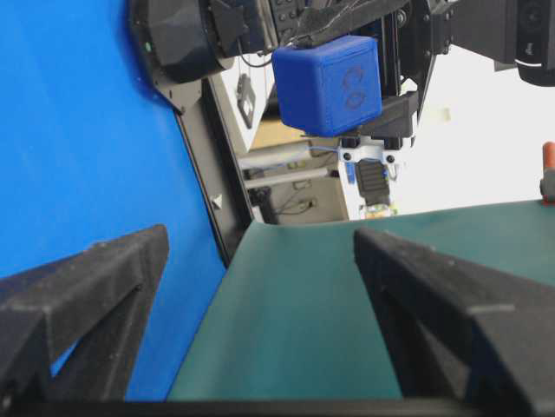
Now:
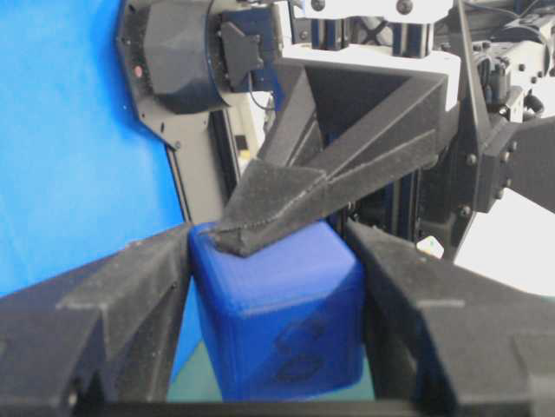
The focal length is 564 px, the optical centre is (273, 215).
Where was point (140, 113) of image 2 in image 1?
[153, 81]
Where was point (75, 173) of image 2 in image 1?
[113, 129]
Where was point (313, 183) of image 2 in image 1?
[344, 10]
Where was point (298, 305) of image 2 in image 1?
[352, 54]
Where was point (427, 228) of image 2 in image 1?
[405, 74]
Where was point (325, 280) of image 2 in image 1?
[363, 42]
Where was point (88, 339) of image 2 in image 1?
on the gripper
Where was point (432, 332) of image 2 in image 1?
on the gripper
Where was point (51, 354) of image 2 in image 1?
on the gripper
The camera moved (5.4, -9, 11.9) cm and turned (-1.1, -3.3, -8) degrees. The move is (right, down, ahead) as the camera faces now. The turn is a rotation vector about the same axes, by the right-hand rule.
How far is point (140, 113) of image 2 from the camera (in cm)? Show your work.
In image 1: (153, 81)
Lens distortion: small
With the camera's turn undone = (153, 81) rotated by (1.1, 3.3, 8) degrees = (206, 58)
Shift in x = 206 − 140 = 66 px
Pixels from centre = 206 − 273 = -67 px
Depth = (focal length × move right − pixels from centre × move ahead) / shift = (564 × 5.4 − (-67) × 11.9) / 66 = (3045.6 − (-797.3)) / 66 = 3842.9 / 66 = 58.2 cm
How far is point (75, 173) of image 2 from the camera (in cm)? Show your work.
In image 1: (113, 129)
Lens distortion: small
With the camera's turn undone = (113, 129) rotated by (1.1, 3.3, 8) degrees = (161, 100)
Shift in x = 161 − 75 = 86 px
Pixels from centre = 161 − 273 = -112 px
Depth = (focal length × move right − pixels from centre × move ahead) / shift = (564 × 5.4 − (-112) × 11.9) / 86 = (3045.6 − (-1332.8)) / 86 = 4378.4 / 86 = 50.9 cm
